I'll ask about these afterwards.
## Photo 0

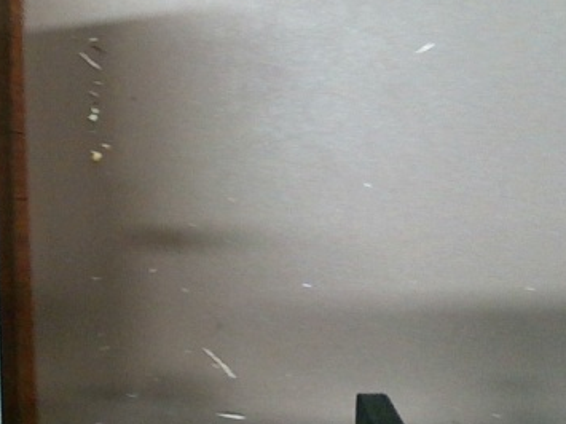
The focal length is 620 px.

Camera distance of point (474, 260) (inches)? Around 9.4 inches
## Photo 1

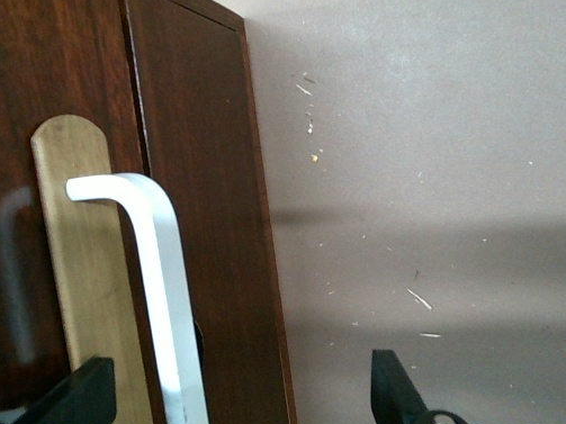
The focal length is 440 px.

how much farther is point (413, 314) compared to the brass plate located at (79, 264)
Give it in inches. Around 4.8 inches
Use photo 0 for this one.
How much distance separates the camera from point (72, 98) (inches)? Around 10.4 inches
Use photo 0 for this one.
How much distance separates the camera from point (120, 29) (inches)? Around 10.1 inches
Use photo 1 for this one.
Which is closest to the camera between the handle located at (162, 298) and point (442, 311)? The handle located at (162, 298)
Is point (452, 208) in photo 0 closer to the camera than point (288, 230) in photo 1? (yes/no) Yes
